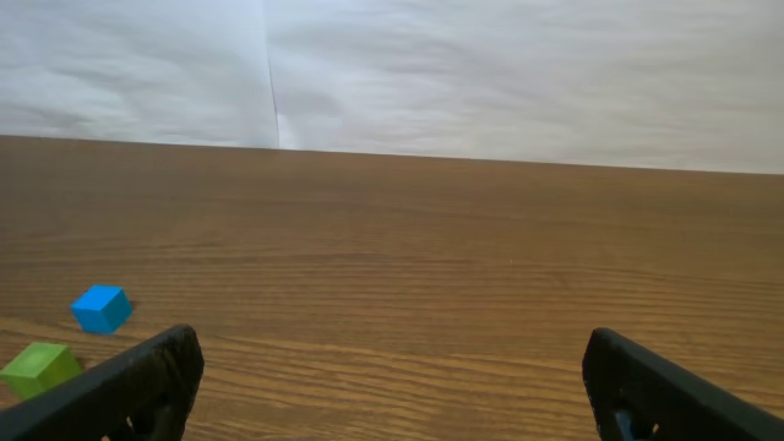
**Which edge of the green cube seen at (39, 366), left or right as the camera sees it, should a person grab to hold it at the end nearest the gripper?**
Right

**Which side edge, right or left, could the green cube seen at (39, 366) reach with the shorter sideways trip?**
Left

